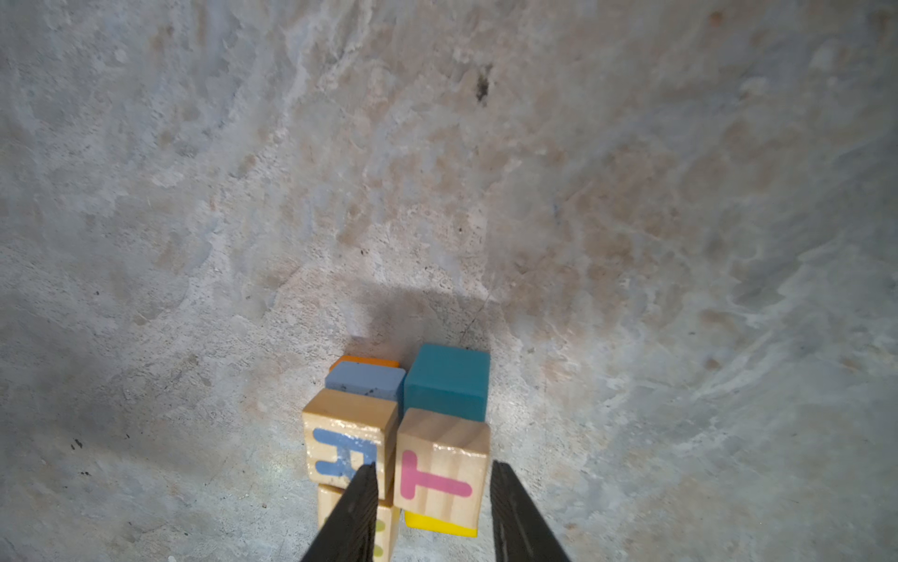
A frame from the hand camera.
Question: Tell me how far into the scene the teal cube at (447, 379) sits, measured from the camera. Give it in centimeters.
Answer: roughly 11.3 cm

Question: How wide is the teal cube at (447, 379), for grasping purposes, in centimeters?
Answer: roughly 3.0 cm

